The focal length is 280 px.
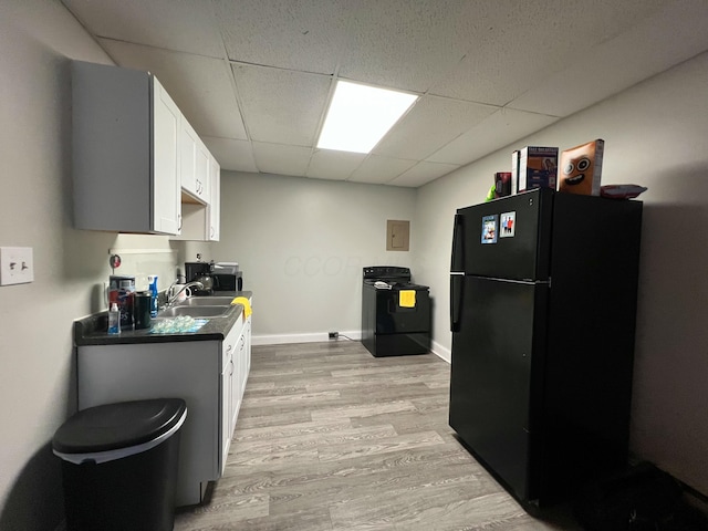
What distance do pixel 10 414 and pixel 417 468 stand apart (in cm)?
193

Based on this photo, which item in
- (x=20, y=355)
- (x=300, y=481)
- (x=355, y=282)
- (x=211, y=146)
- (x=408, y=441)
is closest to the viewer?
(x=20, y=355)

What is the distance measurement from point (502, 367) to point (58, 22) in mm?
2681

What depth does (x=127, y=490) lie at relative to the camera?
1.08 metres

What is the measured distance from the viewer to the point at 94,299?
1.48 m

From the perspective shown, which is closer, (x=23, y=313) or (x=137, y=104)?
(x=23, y=313)

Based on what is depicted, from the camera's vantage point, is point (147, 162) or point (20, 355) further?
point (147, 162)

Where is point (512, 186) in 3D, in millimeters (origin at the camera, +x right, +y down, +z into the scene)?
(947, -472, 1687)

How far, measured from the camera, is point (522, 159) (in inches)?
61.7

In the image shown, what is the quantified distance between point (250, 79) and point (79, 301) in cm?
152

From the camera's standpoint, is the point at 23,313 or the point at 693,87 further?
the point at 693,87

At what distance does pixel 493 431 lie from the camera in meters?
1.66

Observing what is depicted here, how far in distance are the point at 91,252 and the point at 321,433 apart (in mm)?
1813

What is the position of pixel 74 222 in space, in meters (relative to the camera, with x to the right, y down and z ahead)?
(-1.30, -0.20, 1.31)

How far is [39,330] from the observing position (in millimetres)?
1132

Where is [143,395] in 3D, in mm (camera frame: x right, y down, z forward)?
(-1042, 643, 1398)

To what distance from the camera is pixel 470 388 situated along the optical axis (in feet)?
6.14

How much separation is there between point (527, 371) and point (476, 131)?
1.91m

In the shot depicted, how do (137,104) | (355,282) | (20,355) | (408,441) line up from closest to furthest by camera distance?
(20,355) < (137,104) < (408,441) < (355,282)

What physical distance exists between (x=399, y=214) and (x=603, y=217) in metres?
3.00

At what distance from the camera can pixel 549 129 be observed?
225cm

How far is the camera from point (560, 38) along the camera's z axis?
4.40 ft

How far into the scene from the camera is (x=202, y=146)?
2229mm
